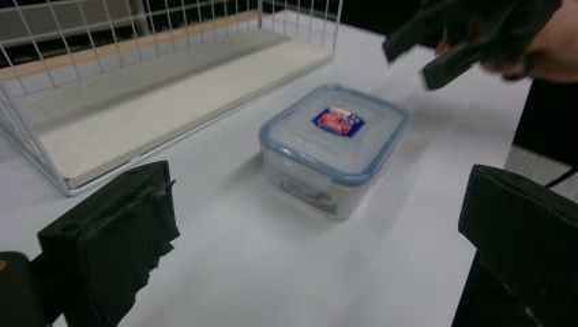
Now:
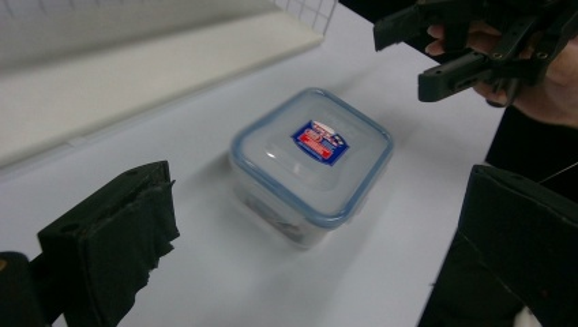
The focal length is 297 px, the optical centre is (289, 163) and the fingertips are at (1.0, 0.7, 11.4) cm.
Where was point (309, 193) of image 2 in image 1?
[334, 159]
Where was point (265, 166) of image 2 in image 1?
[291, 145]
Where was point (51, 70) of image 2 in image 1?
[110, 111]
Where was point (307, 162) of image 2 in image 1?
[328, 138]
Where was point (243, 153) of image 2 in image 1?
[270, 138]
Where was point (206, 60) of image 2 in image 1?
[232, 85]
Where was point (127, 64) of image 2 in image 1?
[167, 99]
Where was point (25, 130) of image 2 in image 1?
[96, 155]
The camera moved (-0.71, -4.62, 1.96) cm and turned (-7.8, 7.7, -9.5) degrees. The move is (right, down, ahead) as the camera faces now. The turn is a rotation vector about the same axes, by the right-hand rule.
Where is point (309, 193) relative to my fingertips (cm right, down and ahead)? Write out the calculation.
Same point in image 1: (334, 159)
Lens distortion: small
With the camera's turn undone = (334, 159) rotated by (7.8, -7.7, 9.5) degrees = (298, 123)
Parallax in y = 123 - 193 = -70 px
Pixels from centre = 123 - 163 = -40 px
Depth = (focal length * move down - pixels from centre * move ahead) / parallax = (297 * (-4.62) - (-40) * 1.96) / (-70) = (-1372.14 - (-78.4)) / (-70) = -1293.74 / (-70) = 18.5 cm
Right of the camera = (x - centre x) * depth / focal length = (309 - 289) * 18.5 / 297 = 1.2 cm
Down from the camera = (y - centre y) * depth / focal length = (193 - 163) * 18.5 / 297 = 1.9 cm
From the fingertips = (right, down, depth) - fingertips = (1.2, 1.9, 18.5) - (1.0, 0.7, 11.4) = (0.2, 1.2, 7.1) cm
If I closed now, would that point be between the fingertips? no
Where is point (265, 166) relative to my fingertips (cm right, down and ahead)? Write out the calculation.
Same point in image 1: (291, 145)
Lens distortion: small
With the camera's turn undone = (291, 145) rotated by (7.8, -7.7, 9.5) degrees = (257, 101)
Parallax in y = 101 - 166 = -65 px
Pixels from centre = 101 - 163 = -62 px
Depth = (focal length * move down - pixels from centre * move ahead) / parallax = (297 * (-4.62) - (-62) * 1.96) / (-65) = (-1372.14 - (-121.52)) / (-65) = -1250.62 / (-65) = 19.2 cm
Right of the camera = (x - centre x) * depth / focal length = (265 - 289) * 19.2 / 297 = -1.6 cm
Down from the camera = (y - centre y) * depth / focal length = (166 - 163) * 19.2 / 297 = 0.2 cm
From the fingertips = (right, down, depth) - fingertips = (-1.6, 0.2, 19.2) - (1.0, 0.7, 11.4) = (-2.6, -0.5, 7.8) cm
If I closed now, would that point be between the fingertips? no
